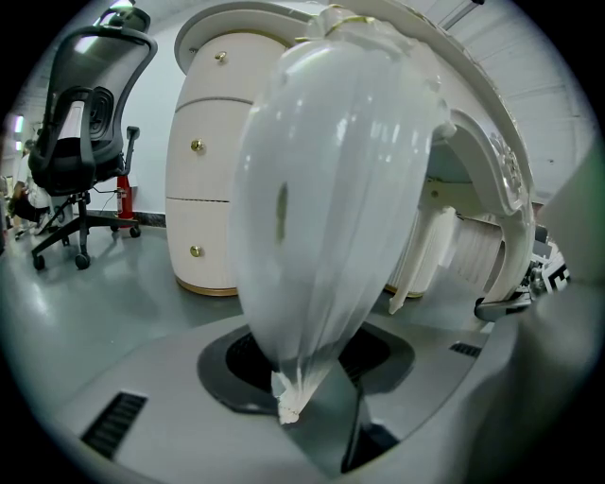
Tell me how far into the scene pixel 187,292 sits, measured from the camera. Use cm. 32.5 centimeters
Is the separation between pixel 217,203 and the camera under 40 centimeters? yes
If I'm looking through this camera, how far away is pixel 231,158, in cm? 21.9 centimeters
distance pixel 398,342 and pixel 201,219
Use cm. 32.2 centimeters
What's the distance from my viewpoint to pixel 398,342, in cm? 5.7 centimeters
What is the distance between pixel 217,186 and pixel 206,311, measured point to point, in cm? 29.5 centimeters
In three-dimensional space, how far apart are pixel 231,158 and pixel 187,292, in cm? 37.0 centimeters
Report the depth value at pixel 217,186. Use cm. 22.9 centimeters
